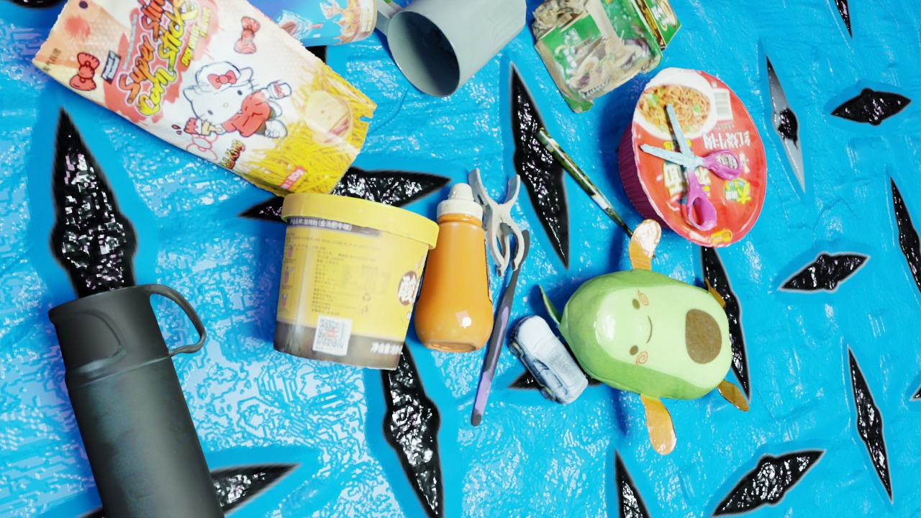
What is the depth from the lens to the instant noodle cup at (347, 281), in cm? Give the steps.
Edge pixels: (356, 198), (356, 366)
Real size parallel to the image plane ~ 12.6 cm
Size in the image = 366 - 198 = 168 px
Focal length ~ 660 px
Distance = focal length * real size / size in the image = 660 * 12.6 / 168 = 49.5 cm
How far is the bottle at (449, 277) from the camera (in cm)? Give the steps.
Edge pixels: (454, 184), (453, 352)
Real size parallel to the image plane ~ 14.5 cm
Size in the image = sqrt((454 - 453)**2 + (352 - 184)**2) = 168 px
Distance = focal length * real size / size in the image = 660 * 14.5 / 168 = 57.0 cm
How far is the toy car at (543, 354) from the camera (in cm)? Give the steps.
Edge pixels: (518, 321), (575, 400)
Real size parallel to the image plane ~ 9.0 cm
Size in the image = sqrt((575 - 518)**2 + (400 - 321)**2) = 97 px
Distance = focal length * real size / size in the image = 660 * 9.0 / 97 = 61.2 cm
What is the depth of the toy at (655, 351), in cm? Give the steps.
Edge pixels: (634, 231), (747, 408)
Real size parallel to the image plane ~ 20.4 cm
Size in the image = sqrt((747 - 634)**2 + (408 - 231)**2) = 210 px
Distance = focal length * real size / size in the image = 660 * 20.4 / 210 = 64.1 cm
